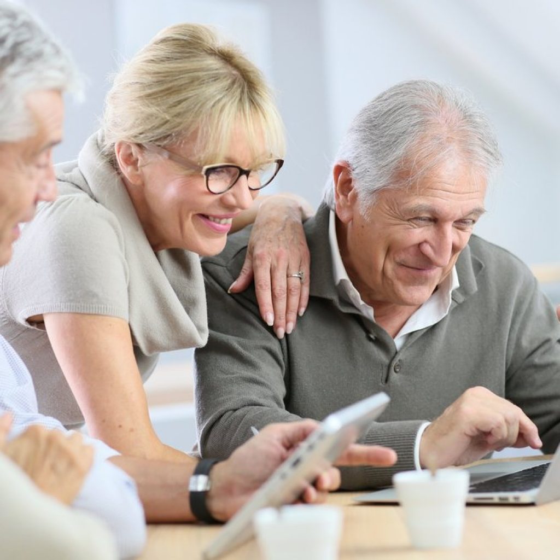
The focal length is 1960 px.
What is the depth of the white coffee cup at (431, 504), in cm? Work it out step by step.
Edge pixels: (426, 470), (426, 549)
Real size ≈ 5.0 cm
Size in the image = 549 - 470 = 79 px
Depth = focal length * real size / size in the image = 1960 * 5.0 / 79 = 124.1 cm
